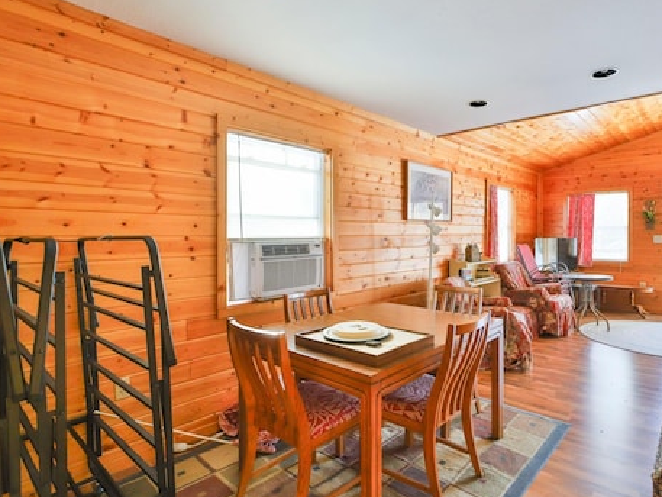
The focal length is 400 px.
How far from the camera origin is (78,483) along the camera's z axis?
7.29 ft

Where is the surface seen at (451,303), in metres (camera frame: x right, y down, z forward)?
(0.96, 0.44, 3.07)

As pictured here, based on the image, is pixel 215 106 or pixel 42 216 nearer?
pixel 42 216

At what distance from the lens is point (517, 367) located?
3609 mm

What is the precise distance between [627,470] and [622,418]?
2.29 ft

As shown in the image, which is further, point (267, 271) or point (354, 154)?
point (354, 154)

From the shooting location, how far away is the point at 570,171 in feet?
21.7

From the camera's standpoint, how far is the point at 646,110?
4714 mm

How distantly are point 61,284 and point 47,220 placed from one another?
95cm

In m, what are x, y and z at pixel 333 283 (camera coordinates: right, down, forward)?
(0.04, 0.29, 3.39)

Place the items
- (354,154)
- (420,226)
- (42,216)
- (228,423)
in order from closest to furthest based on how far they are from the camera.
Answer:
(42,216) → (228,423) → (354,154) → (420,226)

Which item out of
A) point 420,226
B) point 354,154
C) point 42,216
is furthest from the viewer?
point 420,226

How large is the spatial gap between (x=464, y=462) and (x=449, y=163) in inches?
138

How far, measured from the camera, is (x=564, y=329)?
4.63 meters

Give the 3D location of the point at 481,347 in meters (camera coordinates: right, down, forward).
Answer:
(0.76, 0.49, 1.92)

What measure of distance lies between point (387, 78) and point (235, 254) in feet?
5.49

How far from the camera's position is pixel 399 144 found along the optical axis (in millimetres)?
4068

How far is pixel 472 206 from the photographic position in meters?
5.22

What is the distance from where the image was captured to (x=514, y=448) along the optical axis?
90.8 inches

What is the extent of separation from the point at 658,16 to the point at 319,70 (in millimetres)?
2000

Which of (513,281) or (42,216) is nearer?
(42,216)

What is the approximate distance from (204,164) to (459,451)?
2.29m

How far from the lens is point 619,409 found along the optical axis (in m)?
2.70
